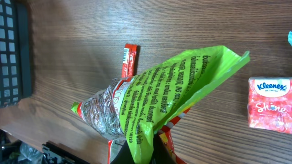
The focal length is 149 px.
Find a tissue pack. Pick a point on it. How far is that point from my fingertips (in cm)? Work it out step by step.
Where the fingertips would meet: at (144, 135), depth ≈ 9.5 cm
Tissue pack: at (270, 104), depth ≈ 18.2 cm
Forward = object depth − fingertip depth = 18.2 − 9.5 = 8.7 cm
Right of the fingertips ≈ 15.6 cm
Down from the fingertips ≈ -0.6 cm
Total distance = √(forward² + right² + down²) = √(8.7² + 15.6² + (-0.6)²) = 17.9 cm
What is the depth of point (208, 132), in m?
0.268
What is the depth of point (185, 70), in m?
0.087
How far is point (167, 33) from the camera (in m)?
0.282
